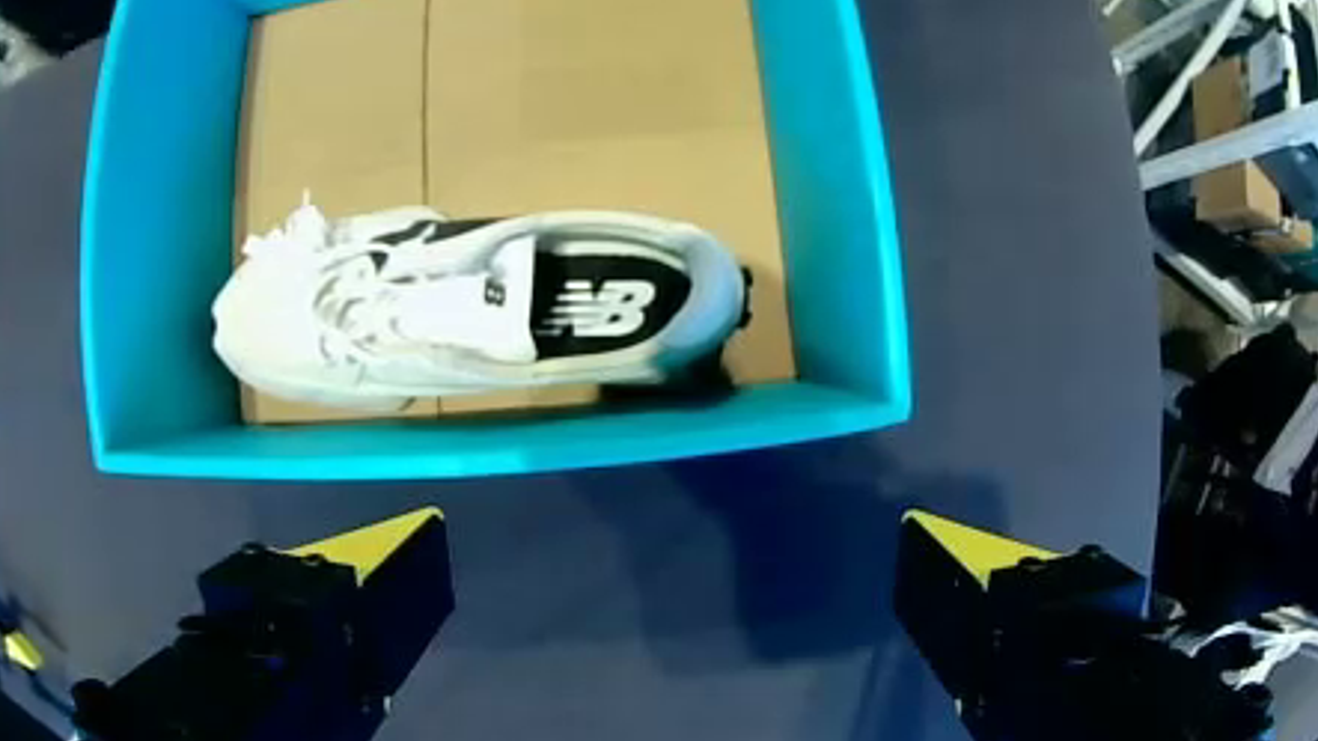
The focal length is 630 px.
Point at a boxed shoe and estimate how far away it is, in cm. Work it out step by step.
Location: (471, 310)
Endpoints: (478, 395), (483, 219)
Apparent span = sqrt((483 - 478)^2 + (395 - 219)^2) = 176 px
Physical span: about 7.6 cm
Depth = focal length * physical span / apparent span = 630 * 7.6 / 176 = 27.2 cm
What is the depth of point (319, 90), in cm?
34.9
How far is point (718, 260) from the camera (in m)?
0.24
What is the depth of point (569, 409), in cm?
32.8
